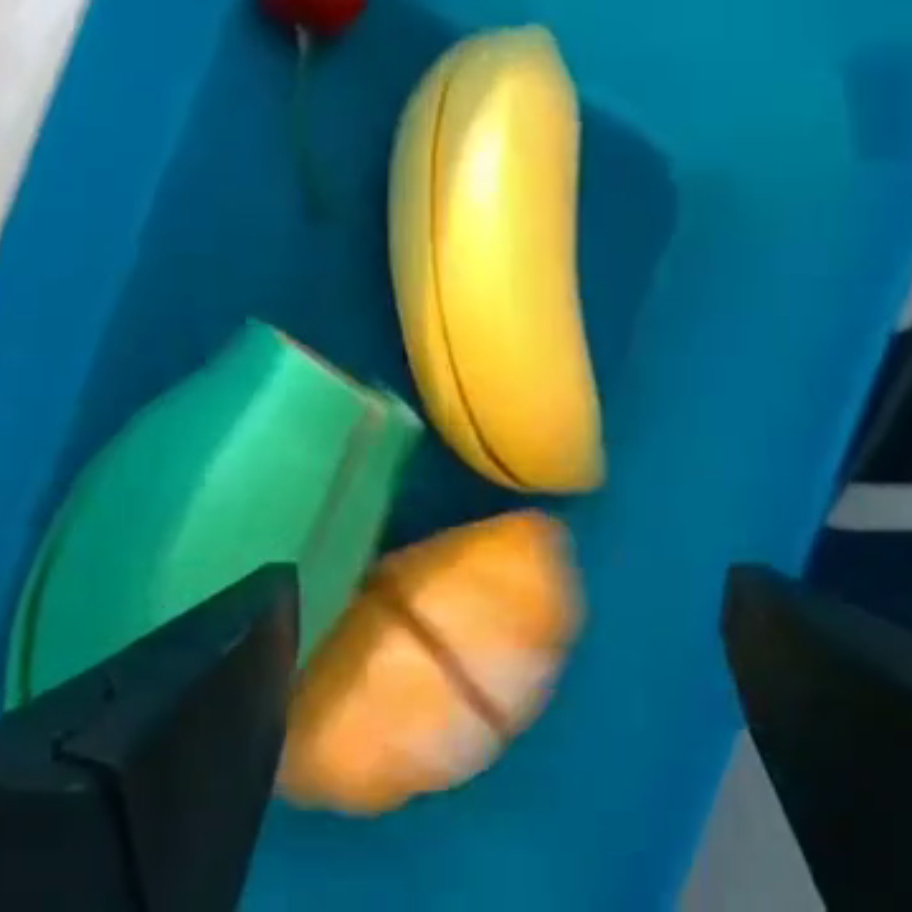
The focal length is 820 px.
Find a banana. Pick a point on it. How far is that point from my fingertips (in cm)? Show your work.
Where the fingertips would meet: pixel (529, 607), depth: about 11.0 cm
Banana: pixel (485, 150), depth: about 14.5 cm
Ahead = object depth - fingertip depth = 14.5 - 11.0 = 3.5 cm
Right of the fingertips: about -0.5 cm
Down from the fingertips: about -7.4 cm
Distance = sqrt(ahead^2 + right^2 + down^2) = sqrt(3.5^2 + (-0.5)^2 + (-7.4)^2) = 8.2 cm
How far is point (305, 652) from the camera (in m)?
0.14
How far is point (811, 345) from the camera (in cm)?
14.6
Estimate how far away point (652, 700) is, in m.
0.15
